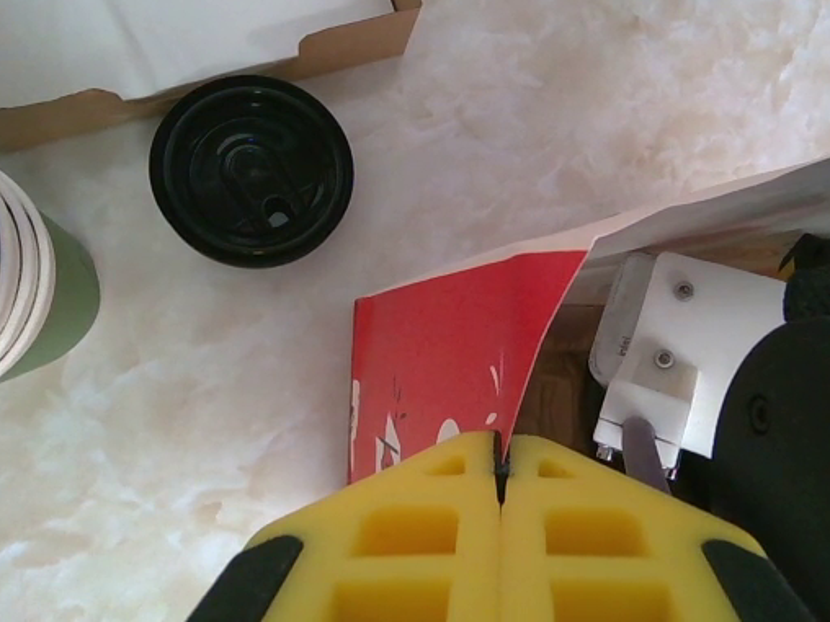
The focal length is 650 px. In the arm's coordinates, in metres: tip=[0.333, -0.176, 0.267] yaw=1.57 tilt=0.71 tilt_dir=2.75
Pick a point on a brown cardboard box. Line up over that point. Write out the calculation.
Brown cardboard box: at (379, 38)
Going straight down, the gripper lands at: (351, 390)
Gap right in the image ≈ 0.003 m
Gap up in the image ≈ 0.177 m
Image right, in the arm's axes = (cos(yaw), sin(yaw)) = (cos(1.57), sin(1.57)) = (0.001, 1.000)
Image up, in the arm's axes = (-sin(yaw), cos(yaw)) = (-1.000, 0.001)
Move = gap right × image right + gap up × image up = 0.003 × (0.001, 1.000) + 0.177 × (-1.000, 0.001) = (-0.177, 0.003) m
Goal = tip + move = (0.333, -0.176) + (-0.177, 0.003) = (0.156, -0.173) m
Distance to move = √((-0.177)² + 0.003²) = 0.177 m
Lined up before moving (within 0.02 m)? 0.177 ≥ 0.02, so no
